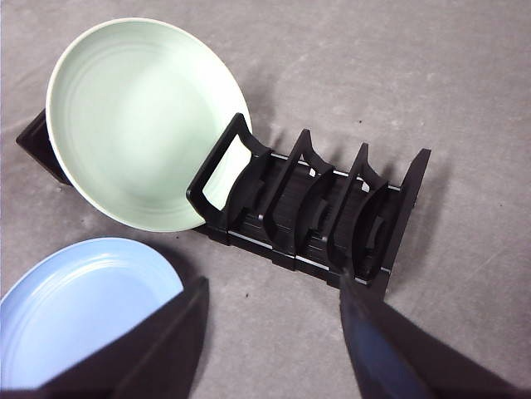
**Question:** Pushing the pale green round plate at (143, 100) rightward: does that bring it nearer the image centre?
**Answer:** yes

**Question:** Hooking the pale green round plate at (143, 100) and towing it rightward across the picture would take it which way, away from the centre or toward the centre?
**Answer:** toward the centre

